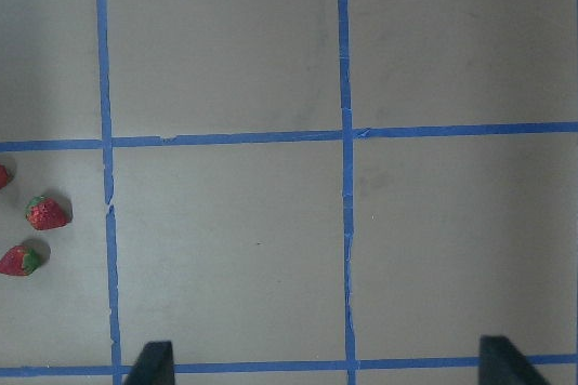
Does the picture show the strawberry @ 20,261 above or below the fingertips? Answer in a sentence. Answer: The strawberry @ 20,261 appears above the fingertips in the picture.
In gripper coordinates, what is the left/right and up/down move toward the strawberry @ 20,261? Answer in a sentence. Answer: You'd move 27.3cm to the left and 6.4cm down.
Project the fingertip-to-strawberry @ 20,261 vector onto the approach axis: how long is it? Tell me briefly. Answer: The strawberry @ 20,261: 32.0cm.
